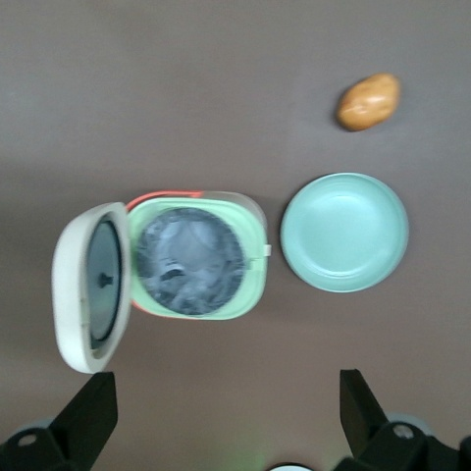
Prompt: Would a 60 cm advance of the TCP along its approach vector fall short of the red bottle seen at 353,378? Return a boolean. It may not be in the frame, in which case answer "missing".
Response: missing

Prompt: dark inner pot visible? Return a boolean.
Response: true

